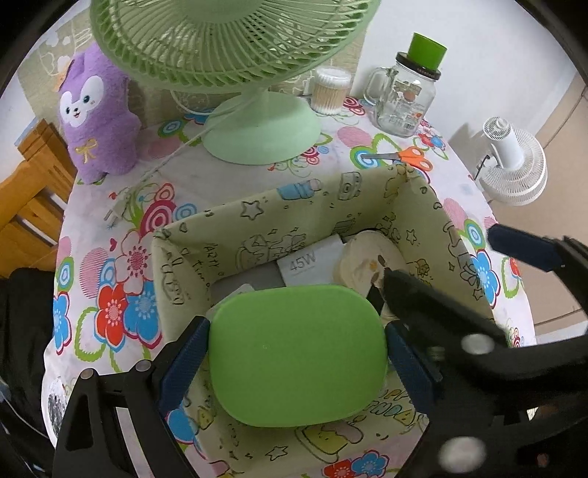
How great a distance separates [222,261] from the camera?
158mm

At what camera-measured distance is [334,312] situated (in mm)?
106

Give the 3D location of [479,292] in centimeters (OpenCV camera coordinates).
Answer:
(12.6, 2.5, 11.6)

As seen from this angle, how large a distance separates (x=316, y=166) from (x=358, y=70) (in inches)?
10.18

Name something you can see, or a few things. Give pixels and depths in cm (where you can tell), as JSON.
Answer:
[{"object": "purple plush", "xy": [94, 114]}, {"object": "green rounded case", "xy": [298, 367], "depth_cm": 9.7}, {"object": "printed fabric box", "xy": [257, 217], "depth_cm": 13.2}, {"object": "green lid", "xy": [427, 53]}, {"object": "green desk fan", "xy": [257, 121], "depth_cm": 25.9}, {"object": "cotton swab tub", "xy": [329, 92], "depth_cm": 27.7}]

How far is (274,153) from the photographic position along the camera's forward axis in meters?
0.26

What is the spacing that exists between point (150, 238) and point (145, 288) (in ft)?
0.19

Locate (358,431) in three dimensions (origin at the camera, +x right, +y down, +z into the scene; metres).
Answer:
(0.034, 0.095, 0.093)

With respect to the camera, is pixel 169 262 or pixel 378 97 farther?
pixel 378 97

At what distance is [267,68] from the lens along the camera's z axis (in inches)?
5.20

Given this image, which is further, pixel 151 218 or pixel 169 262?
pixel 151 218

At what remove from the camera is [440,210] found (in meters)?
0.14

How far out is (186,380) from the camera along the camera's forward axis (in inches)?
2.99

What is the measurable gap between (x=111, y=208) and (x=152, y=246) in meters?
0.18

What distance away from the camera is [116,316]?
0.18 m

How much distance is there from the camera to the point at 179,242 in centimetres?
12.3

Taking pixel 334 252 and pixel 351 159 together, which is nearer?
pixel 334 252

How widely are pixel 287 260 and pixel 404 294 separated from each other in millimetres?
122
